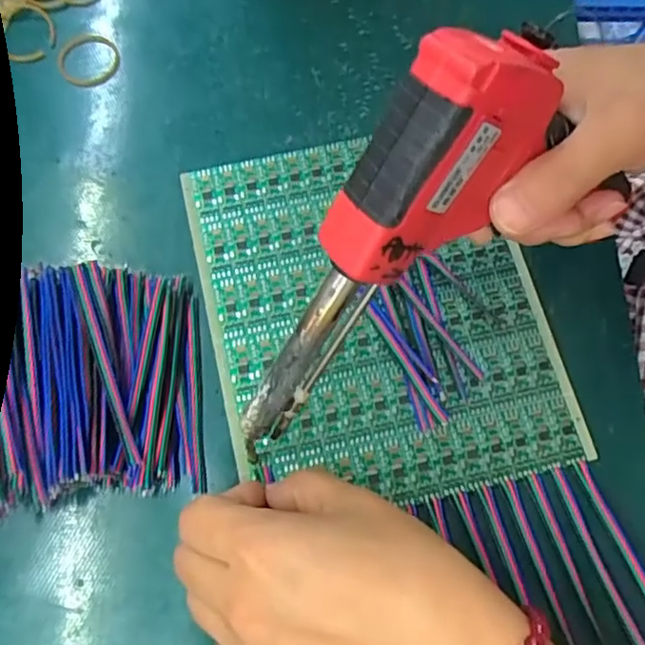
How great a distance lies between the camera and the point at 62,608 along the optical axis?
269 millimetres

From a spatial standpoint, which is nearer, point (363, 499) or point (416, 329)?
point (363, 499)

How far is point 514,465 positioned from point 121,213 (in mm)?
235

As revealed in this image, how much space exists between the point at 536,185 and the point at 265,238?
0.152 m

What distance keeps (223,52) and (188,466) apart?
23.8 cm

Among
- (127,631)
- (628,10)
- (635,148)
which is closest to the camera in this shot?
(635,148)

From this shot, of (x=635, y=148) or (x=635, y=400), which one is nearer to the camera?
(x=635, y=148)

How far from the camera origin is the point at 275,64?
363mm

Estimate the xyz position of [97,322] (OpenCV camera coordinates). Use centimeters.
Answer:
(-10.4, 0.0, 28.8)

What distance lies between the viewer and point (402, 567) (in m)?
0.209

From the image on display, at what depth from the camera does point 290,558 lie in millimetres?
211

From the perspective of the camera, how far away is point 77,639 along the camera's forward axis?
0.868 ft

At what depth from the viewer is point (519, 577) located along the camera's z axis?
0.897 feet

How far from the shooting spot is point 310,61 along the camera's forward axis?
0.365 m

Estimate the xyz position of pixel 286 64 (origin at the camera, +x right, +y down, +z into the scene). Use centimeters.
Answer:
(-2.1, -15.0, 36.4)

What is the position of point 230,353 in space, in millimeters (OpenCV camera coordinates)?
(-45, 15, 308)

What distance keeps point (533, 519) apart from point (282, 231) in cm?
18.6

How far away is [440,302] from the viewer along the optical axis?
31.9 cm

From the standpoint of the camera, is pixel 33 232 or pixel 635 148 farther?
pixel 33 232

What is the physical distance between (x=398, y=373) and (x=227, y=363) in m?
0.083

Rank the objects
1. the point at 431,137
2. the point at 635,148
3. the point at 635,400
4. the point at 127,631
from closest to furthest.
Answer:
the point at 431,137
the point at 635,148
the point at 127,631
the point at 635,400

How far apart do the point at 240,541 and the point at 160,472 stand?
80 mm

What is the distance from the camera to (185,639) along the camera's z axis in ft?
0.882
